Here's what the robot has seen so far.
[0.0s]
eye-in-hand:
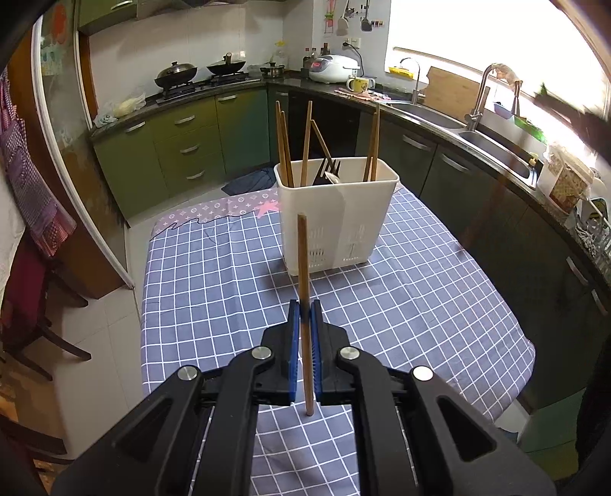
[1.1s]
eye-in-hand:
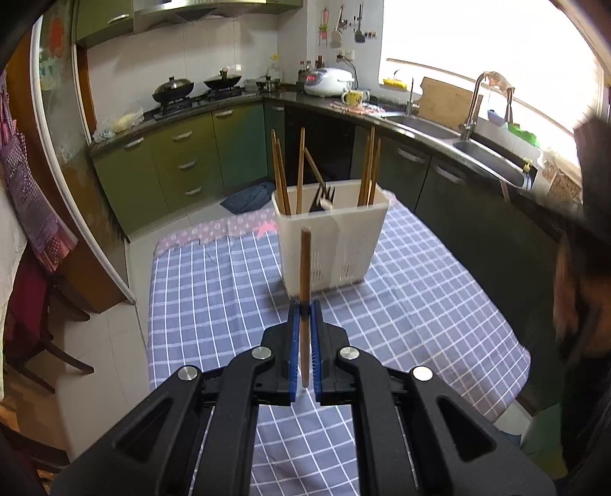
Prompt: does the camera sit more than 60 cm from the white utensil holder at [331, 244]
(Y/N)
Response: N

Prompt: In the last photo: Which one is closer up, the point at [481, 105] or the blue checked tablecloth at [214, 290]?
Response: Going with the blue checked tablecloth at [214, 290].

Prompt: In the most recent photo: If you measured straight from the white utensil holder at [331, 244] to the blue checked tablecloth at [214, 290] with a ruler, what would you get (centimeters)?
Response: Best guess: 21.2 cm.

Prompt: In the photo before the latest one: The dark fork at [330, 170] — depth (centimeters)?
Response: The dark fork at [330, 170] sits about 28.5 cm away.

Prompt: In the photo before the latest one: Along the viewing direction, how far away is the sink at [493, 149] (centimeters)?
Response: It's roughly 76.7 cm from the lens.

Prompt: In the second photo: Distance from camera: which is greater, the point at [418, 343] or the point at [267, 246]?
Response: The point at [267, 246] is more distant.

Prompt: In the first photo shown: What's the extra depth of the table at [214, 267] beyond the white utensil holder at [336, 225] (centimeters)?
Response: 7.1 cm more distance.

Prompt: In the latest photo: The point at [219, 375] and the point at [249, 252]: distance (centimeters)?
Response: Close to 37.3 cm.

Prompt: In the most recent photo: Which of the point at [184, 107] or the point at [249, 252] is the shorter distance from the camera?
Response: Pretty sure it's the point at [249, 252].

